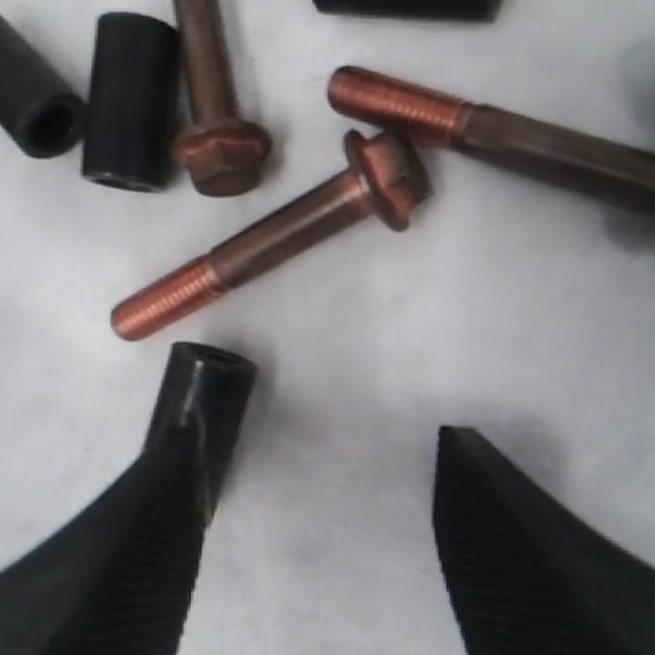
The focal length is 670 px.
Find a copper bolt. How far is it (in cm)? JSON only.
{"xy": [223, 149], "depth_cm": 14.1}
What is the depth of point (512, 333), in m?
0.135
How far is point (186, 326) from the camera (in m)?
0.159
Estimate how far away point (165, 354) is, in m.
0.160
